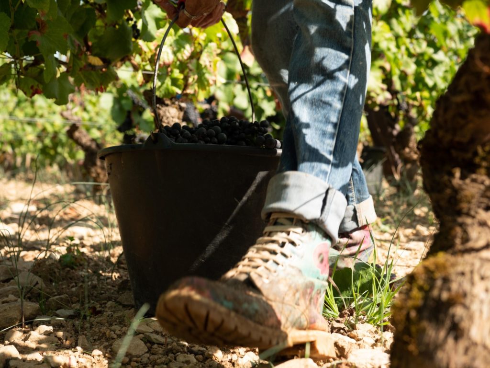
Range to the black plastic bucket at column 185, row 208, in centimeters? 130.9 cm
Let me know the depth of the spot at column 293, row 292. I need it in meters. 1.098 m
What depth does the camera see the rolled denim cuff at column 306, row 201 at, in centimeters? 114.8 cm
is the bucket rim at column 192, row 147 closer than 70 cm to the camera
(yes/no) No
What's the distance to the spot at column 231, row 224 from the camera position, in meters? 1.327 m
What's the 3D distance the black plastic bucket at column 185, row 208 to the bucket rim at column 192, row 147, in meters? 0.109 m
